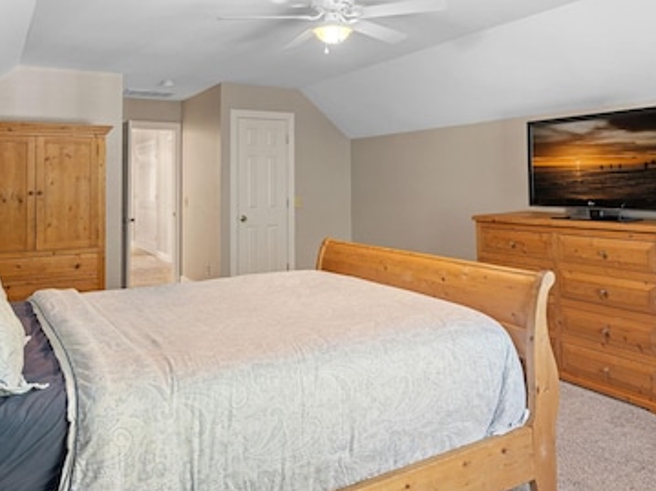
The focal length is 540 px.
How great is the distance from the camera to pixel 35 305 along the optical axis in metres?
2.43

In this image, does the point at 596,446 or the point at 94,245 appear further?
the point at 94,245

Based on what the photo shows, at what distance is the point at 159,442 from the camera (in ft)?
4.84

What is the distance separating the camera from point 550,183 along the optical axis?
12.9 feet

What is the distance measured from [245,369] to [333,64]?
4.01m

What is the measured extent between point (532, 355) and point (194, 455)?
128 centimetres

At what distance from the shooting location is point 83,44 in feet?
13.6

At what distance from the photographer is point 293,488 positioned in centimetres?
168

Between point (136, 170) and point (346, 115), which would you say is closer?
point (346, 115)

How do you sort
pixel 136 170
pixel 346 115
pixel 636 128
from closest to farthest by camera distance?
pixel 636 128 < pixel 346 115 < pixel 136 170

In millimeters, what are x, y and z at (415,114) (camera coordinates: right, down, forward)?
(911, -1369, 5524)

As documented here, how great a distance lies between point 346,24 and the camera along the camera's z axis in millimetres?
2985

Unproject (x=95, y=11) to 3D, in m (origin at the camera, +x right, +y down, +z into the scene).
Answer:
(-1.48, -1.50, 3.42)

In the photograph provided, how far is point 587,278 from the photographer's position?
11.3 ft

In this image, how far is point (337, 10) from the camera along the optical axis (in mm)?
2910

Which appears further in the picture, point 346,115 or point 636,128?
point 346,115

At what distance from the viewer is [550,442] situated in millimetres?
2156

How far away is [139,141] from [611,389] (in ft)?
29.0

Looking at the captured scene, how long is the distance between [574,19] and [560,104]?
36.3 inches

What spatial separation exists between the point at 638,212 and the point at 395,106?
2617 millimetres

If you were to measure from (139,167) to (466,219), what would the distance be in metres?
7.09

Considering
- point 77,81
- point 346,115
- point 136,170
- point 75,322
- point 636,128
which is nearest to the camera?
point 75,322

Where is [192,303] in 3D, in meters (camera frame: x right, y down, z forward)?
(-0.63, 0.27, 2.57)
